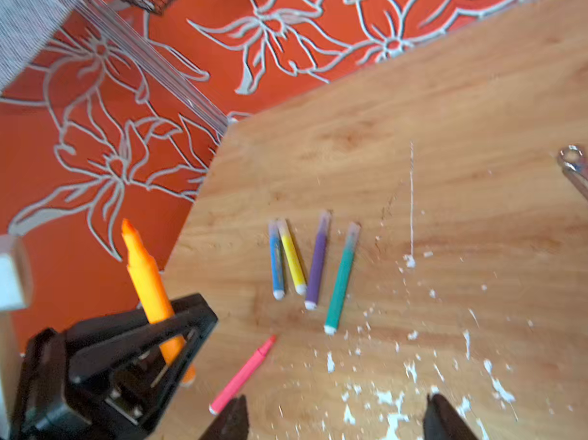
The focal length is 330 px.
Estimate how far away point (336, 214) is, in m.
0.473
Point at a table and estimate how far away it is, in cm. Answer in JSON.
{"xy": [537, 71], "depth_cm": 38.7}
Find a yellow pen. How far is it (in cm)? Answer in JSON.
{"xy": [292, 259], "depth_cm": 46.4}
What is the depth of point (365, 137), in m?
0.514
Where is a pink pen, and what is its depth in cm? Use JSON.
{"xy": [242, 375], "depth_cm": 42.6}
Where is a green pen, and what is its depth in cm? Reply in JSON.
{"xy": [341, 282], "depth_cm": 39.9}
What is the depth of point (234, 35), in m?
0.652
